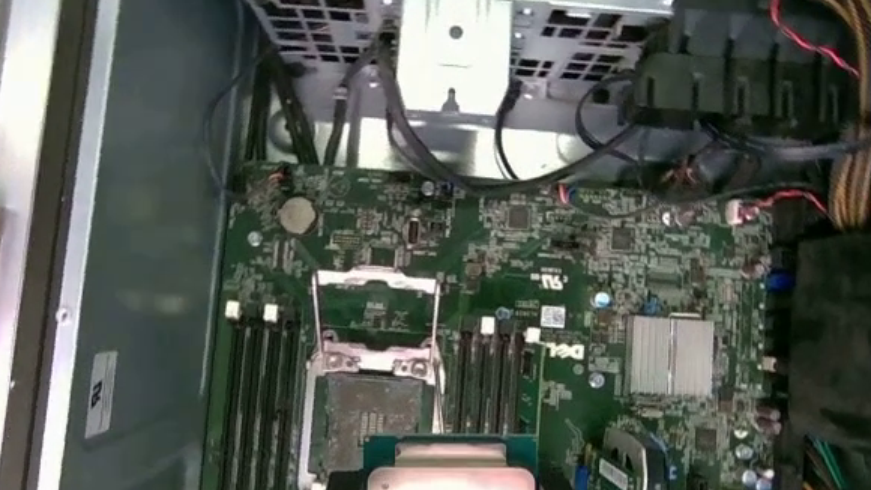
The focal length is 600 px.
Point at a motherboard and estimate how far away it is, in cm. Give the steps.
Pixel: (394, 302)
Opposite edges: (213, 359), (766, 371)
Span in the image = √((766 − 213)² + (371 − 359)²) = 553 px
True span ≈ 30.3 cm
Depth = focal length × true span / span in the image = 600 × 30.3 / 553 = 32.9 cm
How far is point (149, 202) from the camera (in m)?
0.24
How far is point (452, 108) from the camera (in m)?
0.26
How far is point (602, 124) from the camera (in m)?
0.35
